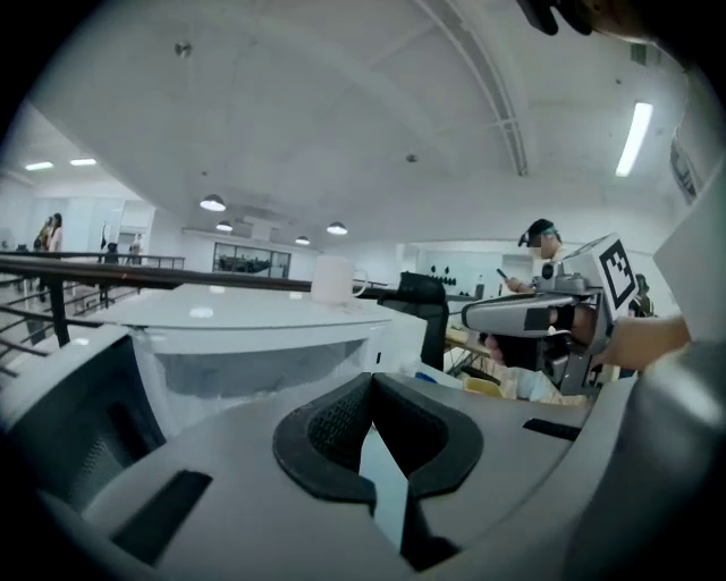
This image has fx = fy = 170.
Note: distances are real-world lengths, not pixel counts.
the point at (416,146) → the point at (328,184) length - 2.12 meters
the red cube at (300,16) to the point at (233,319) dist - no red cube in this image
the point at (349,136) depth estimate - 2.27 meters
the point at (323,321) ↔ the microwave at (261,329) distance - 0.08 meters
